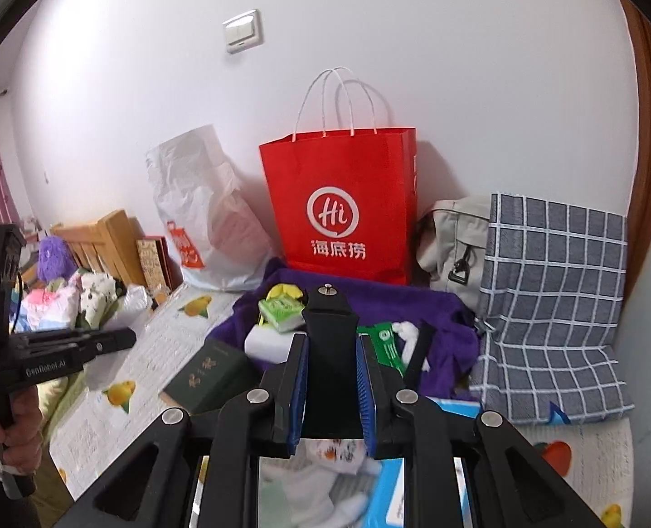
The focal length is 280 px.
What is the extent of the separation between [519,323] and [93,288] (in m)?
1.47

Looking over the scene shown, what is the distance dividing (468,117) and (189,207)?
0.49 meters

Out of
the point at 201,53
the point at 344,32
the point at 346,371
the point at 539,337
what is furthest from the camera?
the point at 201,53

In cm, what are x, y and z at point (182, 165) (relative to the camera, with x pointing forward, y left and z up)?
(38.9, 22.9, 15.9)

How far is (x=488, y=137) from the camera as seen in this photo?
0.38 metres

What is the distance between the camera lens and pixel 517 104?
1.074 ft

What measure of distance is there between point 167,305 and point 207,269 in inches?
6.12

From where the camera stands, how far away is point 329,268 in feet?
1.62

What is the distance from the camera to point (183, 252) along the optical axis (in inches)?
19.27

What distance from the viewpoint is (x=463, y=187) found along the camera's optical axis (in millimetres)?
446

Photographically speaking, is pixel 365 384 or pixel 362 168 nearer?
pixel 365 384

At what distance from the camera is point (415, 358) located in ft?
1.15

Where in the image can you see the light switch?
[243,32]

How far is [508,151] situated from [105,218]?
1.19 meters

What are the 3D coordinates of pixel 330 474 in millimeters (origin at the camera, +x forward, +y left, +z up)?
(235, -4, -222)

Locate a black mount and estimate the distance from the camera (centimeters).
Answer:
(329,340), 11.4 centimeters

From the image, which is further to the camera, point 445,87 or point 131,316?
point 445,87

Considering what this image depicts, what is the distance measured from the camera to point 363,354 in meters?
0.10

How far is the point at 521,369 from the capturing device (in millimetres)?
286
